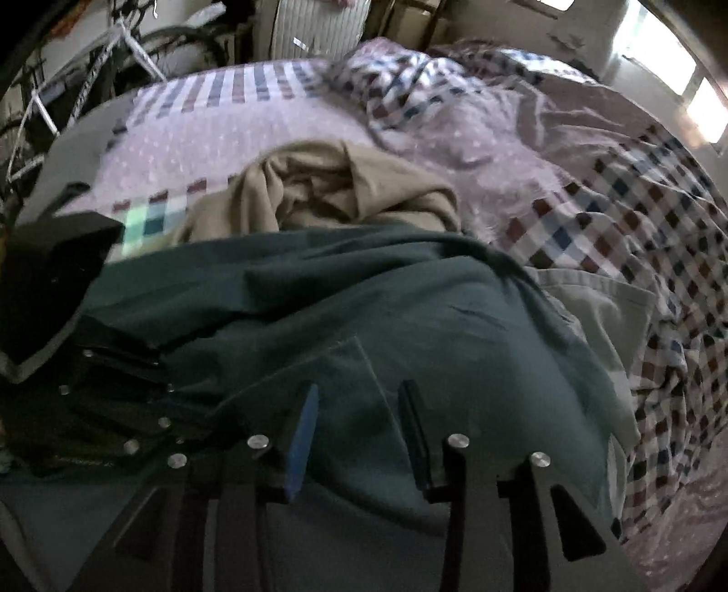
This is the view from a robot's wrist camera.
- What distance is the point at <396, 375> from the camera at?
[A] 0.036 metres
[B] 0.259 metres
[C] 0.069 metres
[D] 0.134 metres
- D
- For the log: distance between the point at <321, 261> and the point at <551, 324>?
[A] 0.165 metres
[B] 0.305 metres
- A
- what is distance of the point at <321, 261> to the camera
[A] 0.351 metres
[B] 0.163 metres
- B
